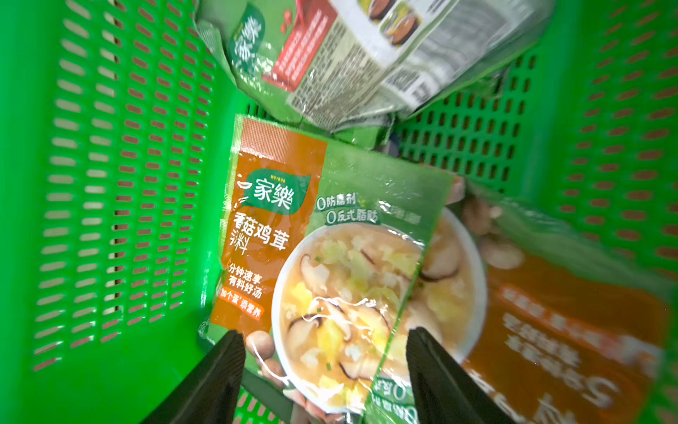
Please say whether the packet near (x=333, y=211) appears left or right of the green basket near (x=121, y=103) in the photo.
Right
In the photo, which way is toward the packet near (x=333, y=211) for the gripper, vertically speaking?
Up
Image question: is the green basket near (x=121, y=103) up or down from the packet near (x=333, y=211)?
Up
